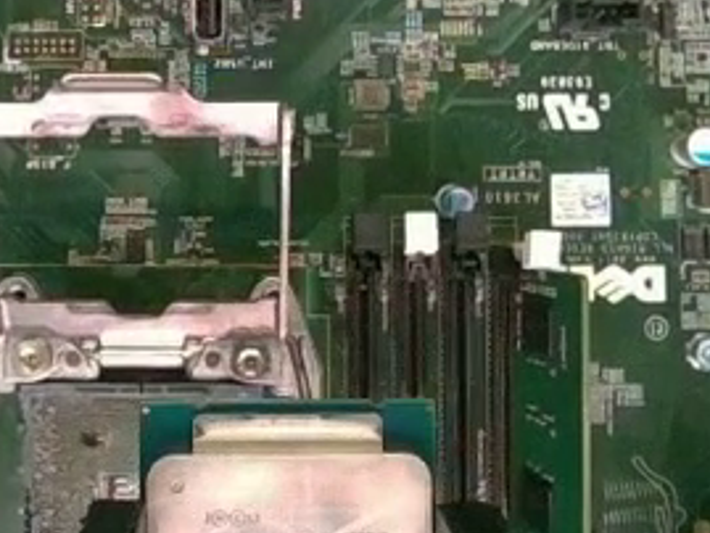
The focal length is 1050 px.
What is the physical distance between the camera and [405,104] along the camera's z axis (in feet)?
0.751

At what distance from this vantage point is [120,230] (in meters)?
0.224

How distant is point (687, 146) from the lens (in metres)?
0.230

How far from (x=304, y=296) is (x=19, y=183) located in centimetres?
6.7

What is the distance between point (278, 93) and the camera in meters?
0.225

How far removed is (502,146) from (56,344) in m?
0.104

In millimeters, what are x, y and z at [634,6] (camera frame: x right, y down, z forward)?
(58, -55, 222)

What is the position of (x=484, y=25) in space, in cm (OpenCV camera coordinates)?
(2.8, -5.3, 23.0)

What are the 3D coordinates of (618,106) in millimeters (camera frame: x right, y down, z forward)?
(57, -35, 233)

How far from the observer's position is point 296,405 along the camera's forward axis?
0.553 feet

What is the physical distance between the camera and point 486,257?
0.741 ft

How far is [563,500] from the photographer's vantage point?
208mm

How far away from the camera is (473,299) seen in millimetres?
228

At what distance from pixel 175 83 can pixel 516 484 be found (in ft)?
0.360

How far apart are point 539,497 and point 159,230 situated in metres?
0.094

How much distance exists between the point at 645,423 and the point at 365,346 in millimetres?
62

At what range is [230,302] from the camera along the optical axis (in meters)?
0.226

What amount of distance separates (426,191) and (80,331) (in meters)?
0.080
